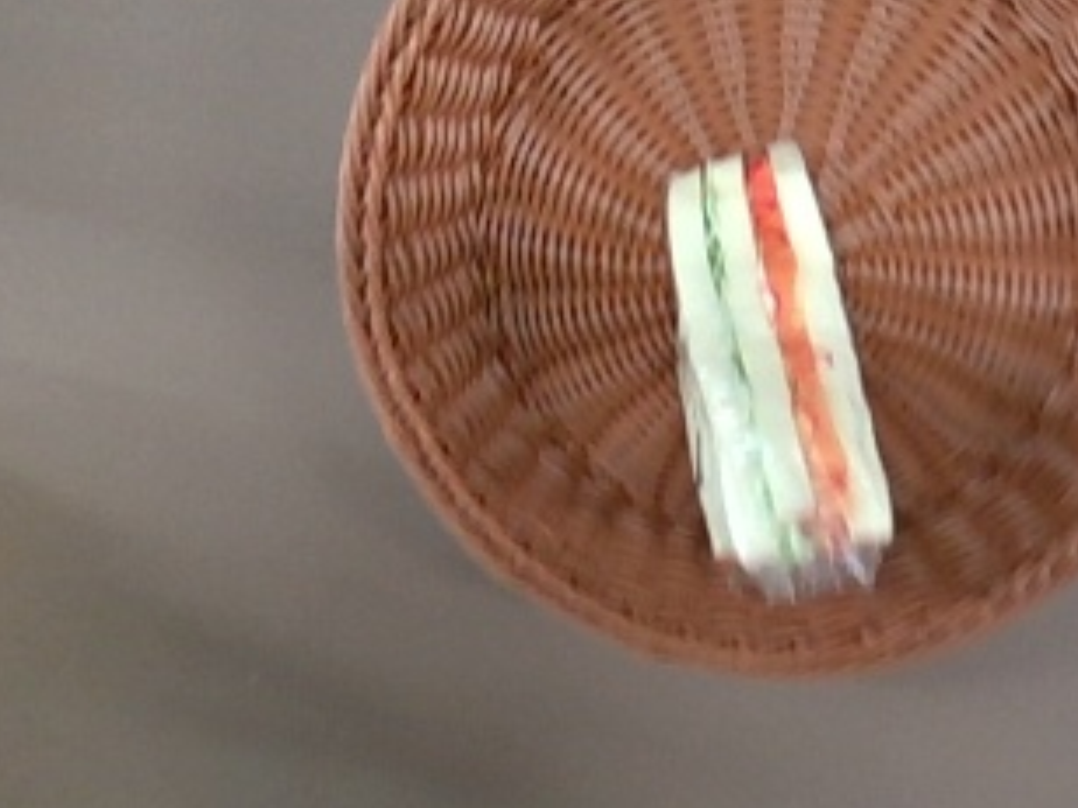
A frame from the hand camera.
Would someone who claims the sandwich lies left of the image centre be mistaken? yes
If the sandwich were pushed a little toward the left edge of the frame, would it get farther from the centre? no
